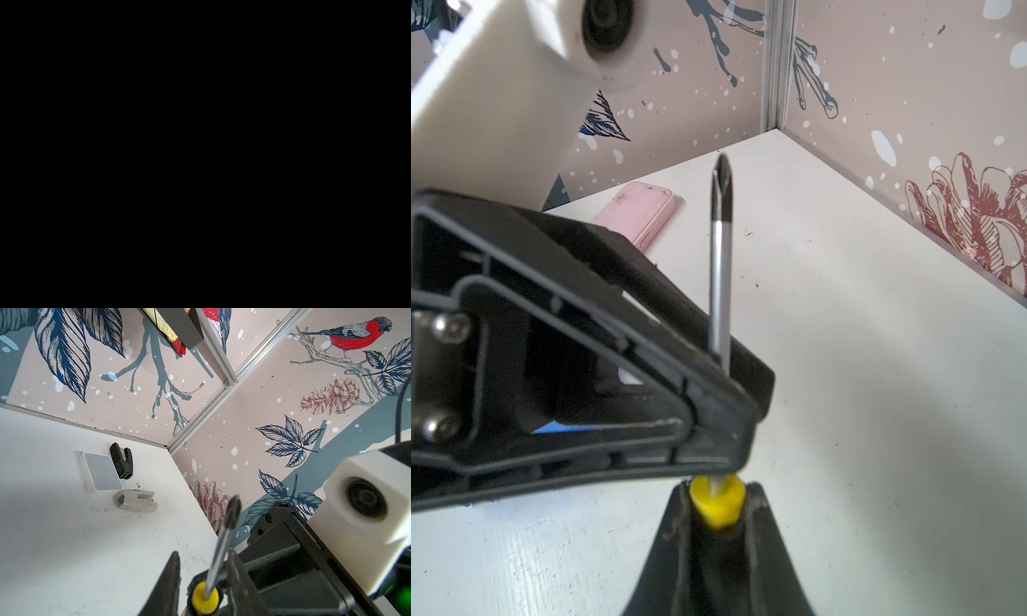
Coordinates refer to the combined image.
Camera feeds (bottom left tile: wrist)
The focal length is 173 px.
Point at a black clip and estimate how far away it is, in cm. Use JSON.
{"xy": [122, 461], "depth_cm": 46.9}
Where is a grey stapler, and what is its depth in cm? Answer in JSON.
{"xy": [136, 500], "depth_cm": 42.2}
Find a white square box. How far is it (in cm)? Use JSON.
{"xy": [102, 472], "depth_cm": 40.5}
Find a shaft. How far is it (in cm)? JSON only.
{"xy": [223, 540], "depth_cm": 6.6}
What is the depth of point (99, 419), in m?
0.548
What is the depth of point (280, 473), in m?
0.643
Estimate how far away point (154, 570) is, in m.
0.372
